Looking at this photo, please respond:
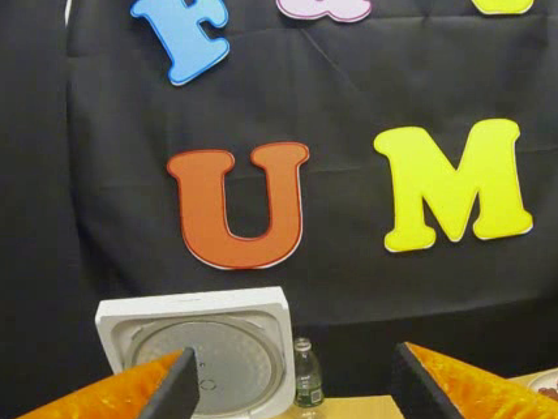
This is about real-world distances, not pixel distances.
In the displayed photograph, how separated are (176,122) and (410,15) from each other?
1.945 feet

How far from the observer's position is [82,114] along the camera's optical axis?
0.901 meters

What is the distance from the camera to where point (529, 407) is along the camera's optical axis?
88mm

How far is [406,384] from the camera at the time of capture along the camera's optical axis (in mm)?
131

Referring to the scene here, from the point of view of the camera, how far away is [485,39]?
2.472ft

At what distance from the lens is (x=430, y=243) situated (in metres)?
0.801

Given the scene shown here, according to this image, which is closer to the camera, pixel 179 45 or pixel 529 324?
pixel 529 324

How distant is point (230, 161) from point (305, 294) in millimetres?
356

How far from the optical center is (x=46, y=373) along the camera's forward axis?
749 mm

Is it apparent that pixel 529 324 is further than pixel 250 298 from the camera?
Yes

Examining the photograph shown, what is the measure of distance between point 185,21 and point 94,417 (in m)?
0.982

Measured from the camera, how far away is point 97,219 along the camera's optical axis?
0.914 m

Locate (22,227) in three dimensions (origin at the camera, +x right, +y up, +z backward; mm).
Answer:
(-543, -58, -763)

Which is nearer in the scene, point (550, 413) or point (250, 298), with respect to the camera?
point (550, 413)

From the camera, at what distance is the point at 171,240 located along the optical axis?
2.964ft

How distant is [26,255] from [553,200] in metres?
1.131

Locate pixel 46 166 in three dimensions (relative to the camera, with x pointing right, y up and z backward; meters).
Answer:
(-0.524, 0.096, -0.827)

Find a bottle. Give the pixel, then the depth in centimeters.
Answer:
(308, 379), 66.8 centimeters
